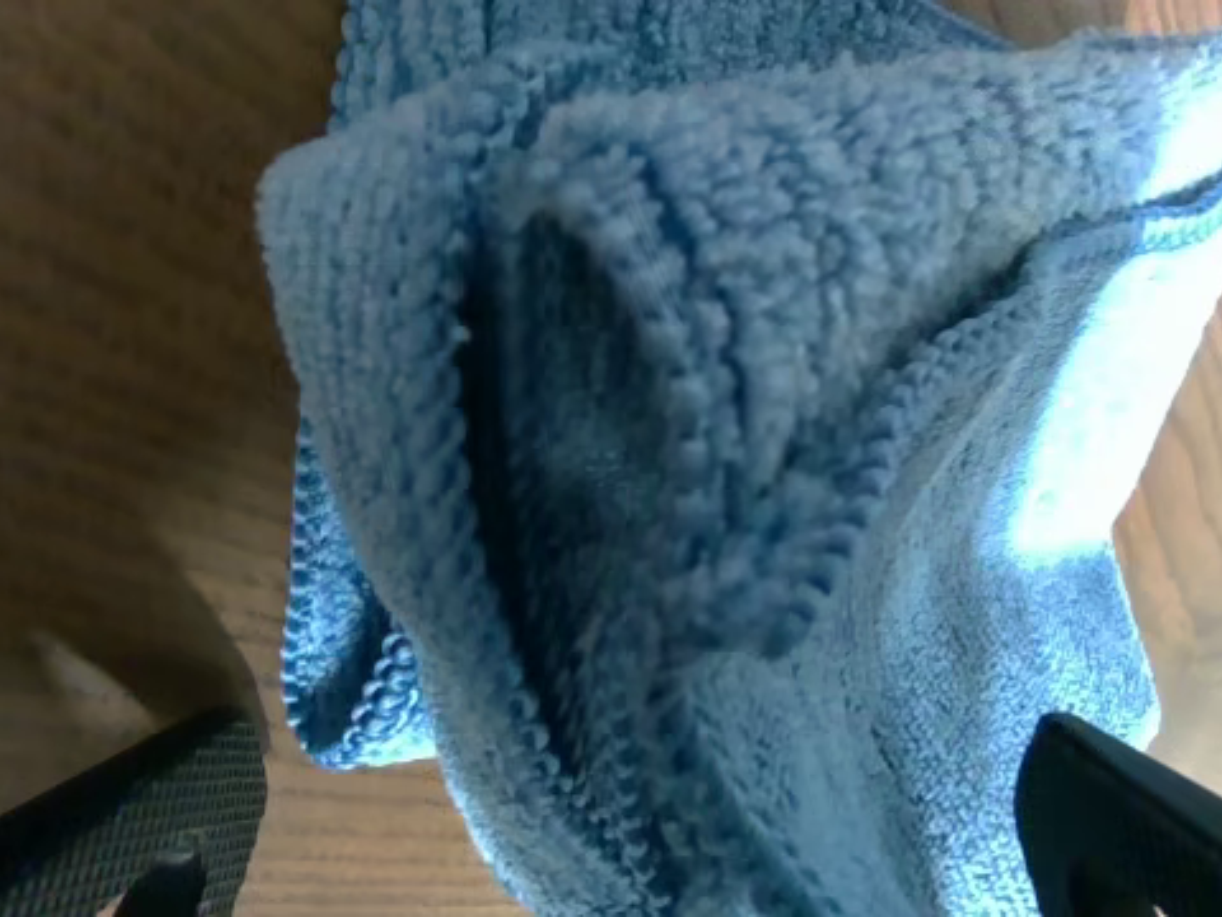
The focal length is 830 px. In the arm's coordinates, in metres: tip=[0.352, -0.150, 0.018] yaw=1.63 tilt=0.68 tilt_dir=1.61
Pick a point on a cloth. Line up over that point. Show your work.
Cloth: pixel (747, 271)
Where the gripper would land: (498, 630)
Offset right in the picture ≈ -0.006 m (as if seen from straight overhead; perspective puts the point's pixel right of the landing spot)
Offset up in the picture ≈ 0.060 m
Picture right, in the arm's axes = (cos(yaw), sin(yaw)) = (cos(1.63), sin(1.63)) = (-0.059, 0.998)
Picture up, in the arm's axes = (-sin(yaw), cos(yaw)) = (-0.998, -0.059)
Move = offset right × picture right + offset up × picture up = -0.006 × (-0.059, 0.998) + 0.060 × (-0.998, -0.059) = (-0.060, -0.010) m
Target = tip + move = (0.352, -0.150) + (-0.060, -0.010) = (0.292, -0.160) m
Length of the move = √((-0.060)² + (-0.010)²) = 0.061 m
Lined up before moving (within 0.02 m)? 0.061 ≥ 0.02, so no
